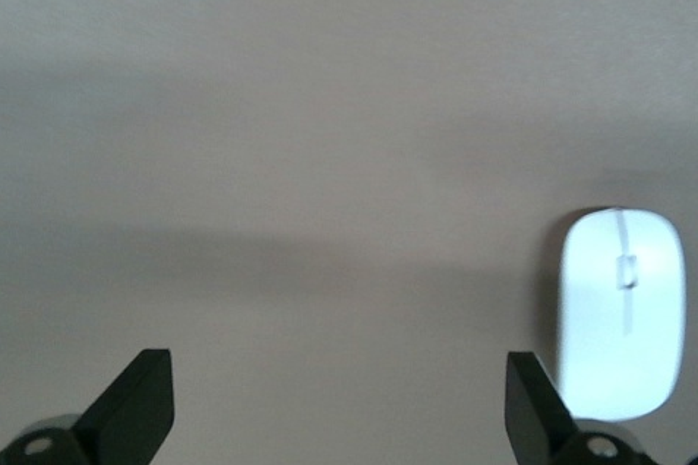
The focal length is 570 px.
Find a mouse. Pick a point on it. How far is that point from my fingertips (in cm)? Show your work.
Where the fingertips would meet: pixel (339, 382), depth ≈ 16.4 cm
Mouse: pixel (619, 315), depth ≈ 25.8 cm
Ahead = object depth − fingertip depth = 25.8 − 16.4 = 9.4 cm
Right of the fingertips ≈ 12.2 cm
Down from the fingertips ≈ 0.5 cm
Total distance = √(ahead² + right² + down²) = √(9.4² + 12.2² + 0.5²) = 15.4 cm
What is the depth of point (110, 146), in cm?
26.5
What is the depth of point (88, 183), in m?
0.27
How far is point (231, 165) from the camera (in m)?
0.27
